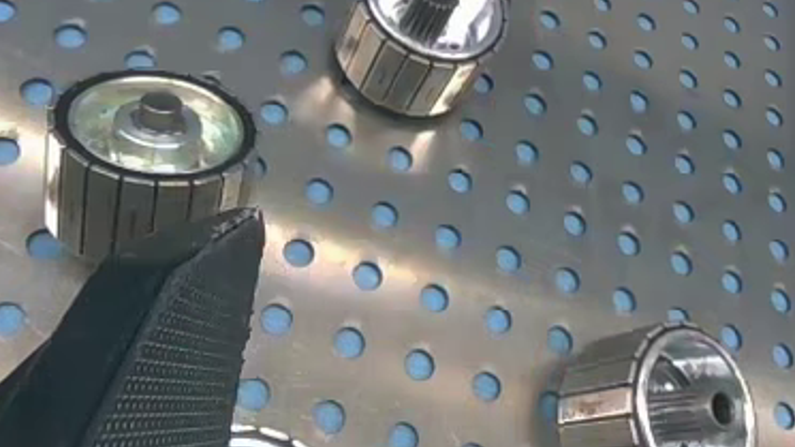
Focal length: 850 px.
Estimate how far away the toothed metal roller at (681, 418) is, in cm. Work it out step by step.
Physical size ≈ 4.6 cm
Edge pixels: (558, 418), (753, 418)
Size in the image = 753 - 558 = 195 px
Distance = focal length × physical size / size in the image = 850 × 4.6 / 195 = 20.1 cm
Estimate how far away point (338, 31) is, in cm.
24.3
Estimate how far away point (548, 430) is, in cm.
22.0
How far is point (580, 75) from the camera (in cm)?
28.6
